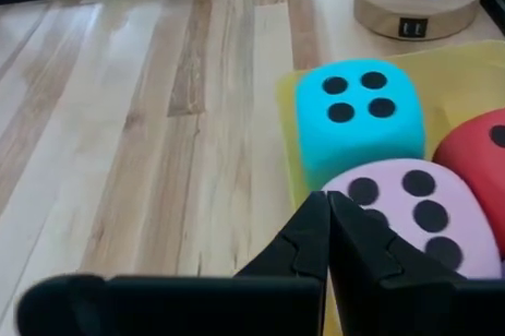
Taking the pink die near <412, 193> as the reference, is the yellow tray near <478, 78> closer or farther from the camera's point of view?
A. farther B. closer
A
To put the cyan die near <356, 98> where the yellow tray near <478, 78> is, should it go right or left in the photo?
A. right B. left
A
In the camera image, which side of the pink die near <412, 193> is the hand on: right or left?
A. right B. left
B
To be placed on the yellow tray near <478, 78>, does the pink die near <412, 193> have to go down or up in the frame?
A. up B. down
A
